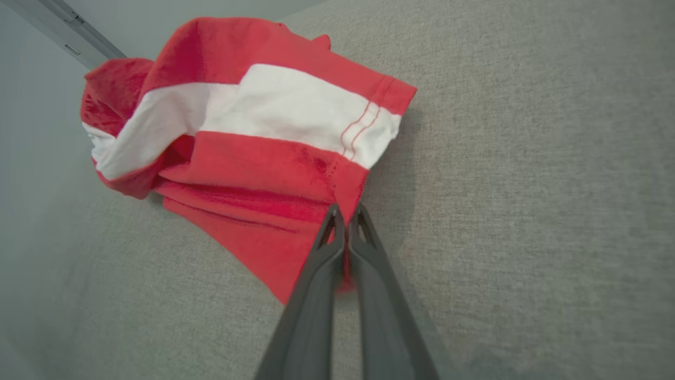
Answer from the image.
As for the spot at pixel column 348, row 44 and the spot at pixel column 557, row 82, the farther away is the spot at pixel column 348, row 44.
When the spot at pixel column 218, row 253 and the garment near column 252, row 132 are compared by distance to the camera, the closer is the garment near column 252, row 132.
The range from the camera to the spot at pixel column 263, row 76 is 5.0 in.
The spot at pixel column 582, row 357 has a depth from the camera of 3.2 in.
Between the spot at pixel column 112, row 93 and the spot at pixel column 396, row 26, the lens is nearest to the spot at pixel column 112, row 93.
